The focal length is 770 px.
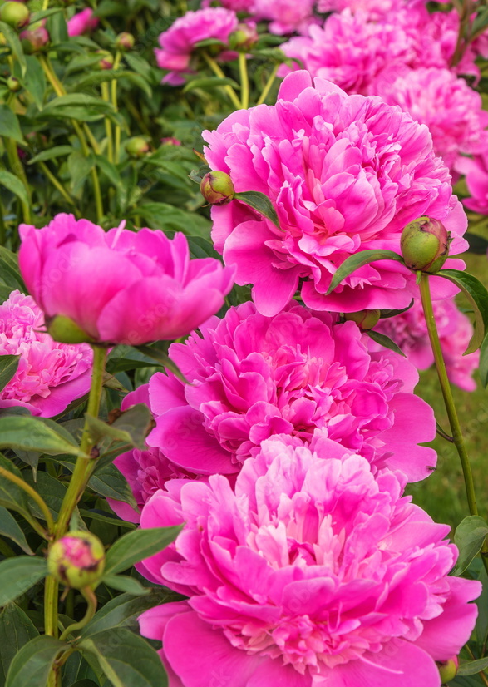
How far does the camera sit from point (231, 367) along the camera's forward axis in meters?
0.55

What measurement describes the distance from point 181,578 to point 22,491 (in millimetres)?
119

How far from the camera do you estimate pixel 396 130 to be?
0.61 m

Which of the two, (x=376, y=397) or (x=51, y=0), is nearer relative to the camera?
(x=376, y=397)

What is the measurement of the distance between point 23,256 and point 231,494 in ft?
0.64

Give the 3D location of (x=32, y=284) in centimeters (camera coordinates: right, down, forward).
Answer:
(-12, -3, 43)

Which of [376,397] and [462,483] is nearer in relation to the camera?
[376,397]

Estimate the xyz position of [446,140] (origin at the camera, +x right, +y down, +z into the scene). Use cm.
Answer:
(34, -34, 131)

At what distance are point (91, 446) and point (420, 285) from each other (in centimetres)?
25

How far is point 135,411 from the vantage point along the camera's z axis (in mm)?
449

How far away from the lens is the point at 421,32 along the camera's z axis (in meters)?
1.49

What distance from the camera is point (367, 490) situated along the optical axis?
49cm

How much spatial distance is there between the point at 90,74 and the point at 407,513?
0.99 meters

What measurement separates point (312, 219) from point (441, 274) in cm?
11

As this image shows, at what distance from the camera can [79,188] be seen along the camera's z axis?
1.22m

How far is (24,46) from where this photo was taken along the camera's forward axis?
116 cm

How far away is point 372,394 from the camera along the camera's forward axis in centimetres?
57

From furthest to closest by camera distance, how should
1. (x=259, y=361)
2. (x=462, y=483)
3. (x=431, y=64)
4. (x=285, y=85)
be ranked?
(x=462, y=483) → (x=431, y=64) → (x=285, y=85) → (x=259, y=361)

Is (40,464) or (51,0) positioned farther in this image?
(51,0)

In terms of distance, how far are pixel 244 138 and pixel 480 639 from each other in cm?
58

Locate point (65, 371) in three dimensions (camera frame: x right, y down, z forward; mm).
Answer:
(-149, 23, 639)

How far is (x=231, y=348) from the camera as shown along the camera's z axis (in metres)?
0.58

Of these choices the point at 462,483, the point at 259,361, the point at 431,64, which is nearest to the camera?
the point at 259,361
